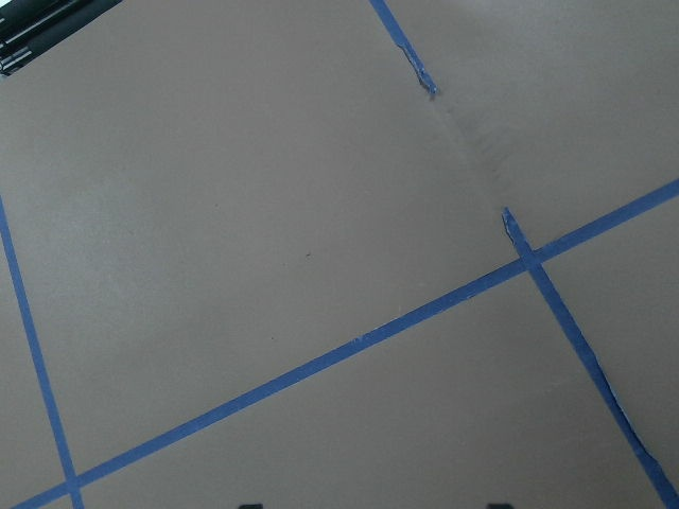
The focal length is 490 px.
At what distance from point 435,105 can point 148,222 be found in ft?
0.853

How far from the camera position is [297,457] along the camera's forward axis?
0.363 metres

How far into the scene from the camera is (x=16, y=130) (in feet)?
1.583

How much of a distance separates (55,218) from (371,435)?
0.342m

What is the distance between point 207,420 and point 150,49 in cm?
33.8

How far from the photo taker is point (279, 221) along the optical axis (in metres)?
0.398

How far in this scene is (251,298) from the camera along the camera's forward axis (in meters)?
0.393

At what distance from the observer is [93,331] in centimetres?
42.3

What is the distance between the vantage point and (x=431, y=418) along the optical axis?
0.345 meters

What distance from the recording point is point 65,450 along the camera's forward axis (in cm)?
41.0

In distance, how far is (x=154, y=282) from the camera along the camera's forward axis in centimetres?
41.7

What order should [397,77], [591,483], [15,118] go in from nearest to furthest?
1. [591,483]
2. [397,77]
3. [15,118]

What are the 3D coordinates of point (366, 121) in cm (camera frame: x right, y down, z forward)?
(2.1, -10.9, 39.4)

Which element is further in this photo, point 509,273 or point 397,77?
point 397,77

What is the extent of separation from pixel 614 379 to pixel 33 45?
63.0 centimetres

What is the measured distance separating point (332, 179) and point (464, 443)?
21.7 cm

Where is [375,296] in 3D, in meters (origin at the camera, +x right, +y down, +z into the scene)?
(0.026, 0.029, 0.369)

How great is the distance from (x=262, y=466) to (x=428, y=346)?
153 millimetres

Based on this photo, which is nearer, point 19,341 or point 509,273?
point 509,273

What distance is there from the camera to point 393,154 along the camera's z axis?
0.384 m

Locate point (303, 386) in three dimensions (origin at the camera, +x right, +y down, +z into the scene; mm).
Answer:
(-27, 97, 371)

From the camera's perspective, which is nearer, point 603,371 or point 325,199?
point 603,371

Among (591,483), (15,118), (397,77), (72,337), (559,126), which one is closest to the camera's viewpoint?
(591,483)
